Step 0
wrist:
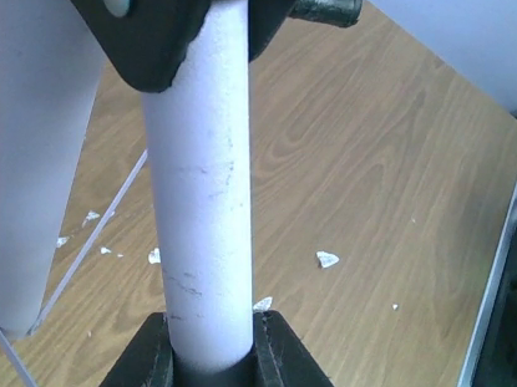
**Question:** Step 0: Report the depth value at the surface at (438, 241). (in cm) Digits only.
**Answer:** 41.7

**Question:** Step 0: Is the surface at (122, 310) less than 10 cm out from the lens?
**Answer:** No

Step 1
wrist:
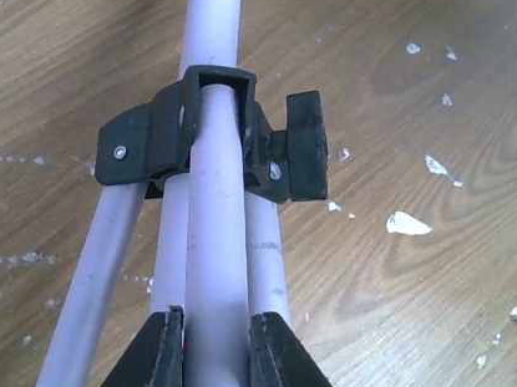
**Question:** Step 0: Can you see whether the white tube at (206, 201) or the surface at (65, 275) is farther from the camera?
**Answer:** surface at (65, 275)

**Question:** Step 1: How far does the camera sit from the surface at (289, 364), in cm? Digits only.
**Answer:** 7.1

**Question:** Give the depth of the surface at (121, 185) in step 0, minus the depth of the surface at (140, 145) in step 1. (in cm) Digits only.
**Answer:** 17.5

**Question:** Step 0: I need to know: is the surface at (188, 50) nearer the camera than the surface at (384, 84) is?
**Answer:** Yes

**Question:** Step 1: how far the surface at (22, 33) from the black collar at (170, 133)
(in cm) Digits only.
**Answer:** 11.3

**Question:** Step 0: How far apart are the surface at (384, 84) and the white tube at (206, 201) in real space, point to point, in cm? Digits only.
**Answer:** 46.3

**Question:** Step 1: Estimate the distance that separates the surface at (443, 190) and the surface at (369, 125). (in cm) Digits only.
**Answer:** 4.8

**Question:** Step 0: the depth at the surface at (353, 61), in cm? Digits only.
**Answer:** 49.3

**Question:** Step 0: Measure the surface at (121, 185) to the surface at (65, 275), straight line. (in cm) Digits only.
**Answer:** 7.0

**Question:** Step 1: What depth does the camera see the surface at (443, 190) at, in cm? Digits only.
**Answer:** 24.3

